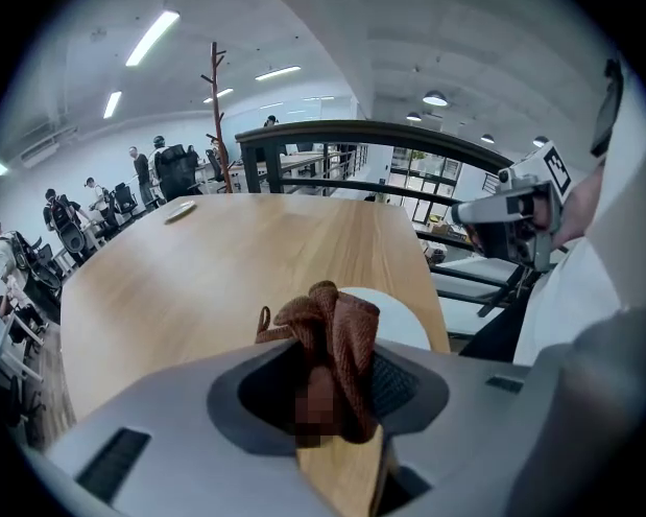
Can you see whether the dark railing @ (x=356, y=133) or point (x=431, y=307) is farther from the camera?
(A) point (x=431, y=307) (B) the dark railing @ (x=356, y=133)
(B) the dark railing @ (x=356, y=133)
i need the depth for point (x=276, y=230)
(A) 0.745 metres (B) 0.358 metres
(B) 0.358 metres
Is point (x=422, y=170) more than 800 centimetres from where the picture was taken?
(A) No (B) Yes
(A) No
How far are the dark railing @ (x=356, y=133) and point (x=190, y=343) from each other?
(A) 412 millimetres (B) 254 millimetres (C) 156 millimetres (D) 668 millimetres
(D) 668 millimetres
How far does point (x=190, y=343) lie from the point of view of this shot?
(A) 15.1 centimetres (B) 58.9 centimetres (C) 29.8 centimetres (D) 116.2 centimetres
(A) 15.1 centimetres
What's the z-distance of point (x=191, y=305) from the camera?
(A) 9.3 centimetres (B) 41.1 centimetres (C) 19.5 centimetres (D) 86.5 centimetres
(C) 19.5 centimetres
